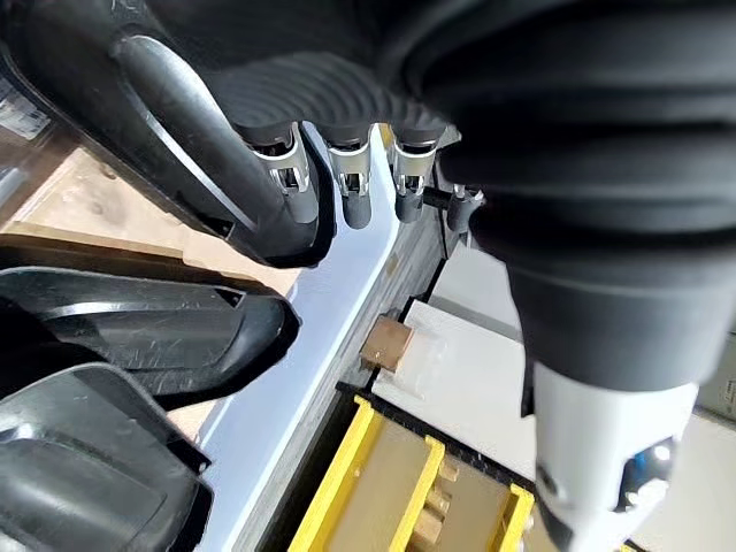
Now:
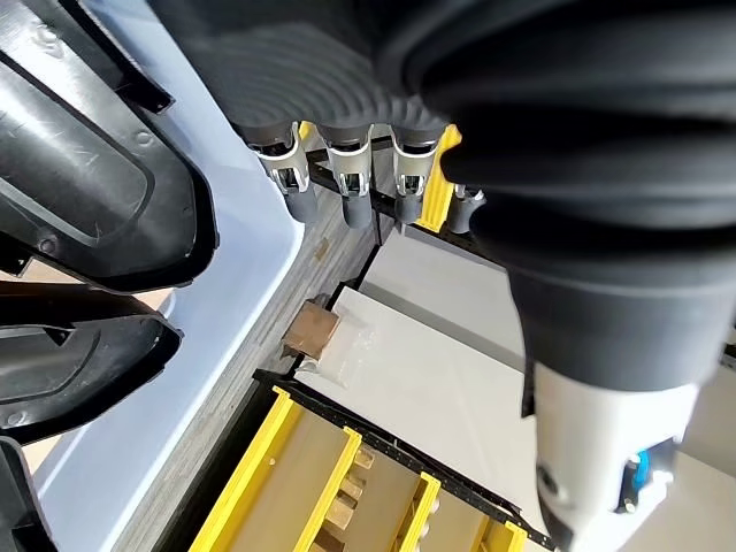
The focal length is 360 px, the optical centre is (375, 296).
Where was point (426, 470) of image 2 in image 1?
[515, 483]
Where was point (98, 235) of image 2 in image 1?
[258, 223]
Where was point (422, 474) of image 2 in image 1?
[512, 487]
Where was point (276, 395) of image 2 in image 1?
[357, 405]
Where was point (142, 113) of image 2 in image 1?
hidden
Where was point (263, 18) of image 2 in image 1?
on the gripper
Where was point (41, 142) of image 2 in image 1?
[228, 144]
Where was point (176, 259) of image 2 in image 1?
[304, 247]
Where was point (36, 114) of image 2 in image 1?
[226, 122]
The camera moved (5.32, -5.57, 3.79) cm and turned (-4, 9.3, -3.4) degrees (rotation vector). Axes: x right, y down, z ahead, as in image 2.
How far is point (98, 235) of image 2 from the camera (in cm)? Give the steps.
Match in image 1: (258, 223)
Lens distortion: small
Without the rotation = (258, 223) rotated by (4, -9.3, 3.4) degrees = (192, 181)
Disparity in x = 192 − 98 = 94 px
Pixels from centre = 192 − 375 = -183 px
Depth = (focal length × move right − pixels from centre × move ahead) / disparity = (360 × 5.32 − (-183) × 3.79) / 94 = (1915.2 − (-693.57)) / 94 = 2608.77 / 94 = 27.8 cm
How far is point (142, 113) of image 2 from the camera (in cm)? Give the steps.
Match in image 1: hidden, so can't triangulate
Depth ≈ 27.1 cm
